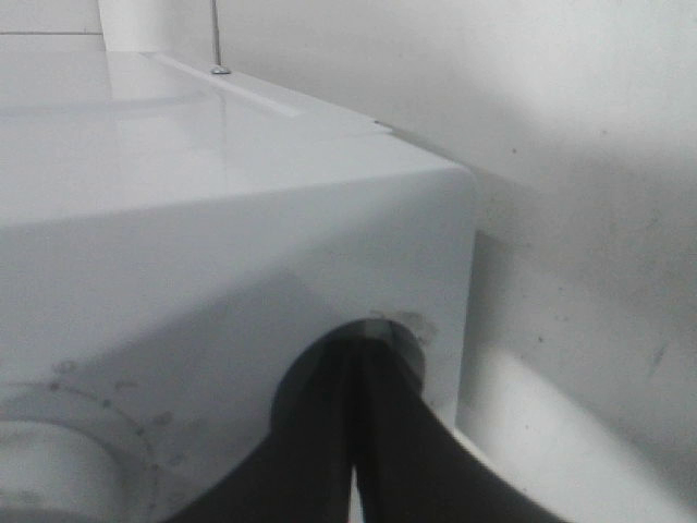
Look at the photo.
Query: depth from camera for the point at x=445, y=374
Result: It's 12.0 centimeters away.
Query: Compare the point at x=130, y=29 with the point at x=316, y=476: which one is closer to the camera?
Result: Pretty sure it's the point at x=316, y=476.
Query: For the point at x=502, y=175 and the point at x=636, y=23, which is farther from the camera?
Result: The point at x=502, y=175 is the farther one.
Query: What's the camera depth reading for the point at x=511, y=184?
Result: About 12.3 centimeters.
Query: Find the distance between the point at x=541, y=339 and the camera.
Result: It's 12.2 centimeters away.
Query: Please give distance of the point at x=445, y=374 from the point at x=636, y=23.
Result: Around 7.7 centimeters, point to point.
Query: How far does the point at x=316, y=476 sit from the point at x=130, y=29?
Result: Estimated: 60.7 centimeters.
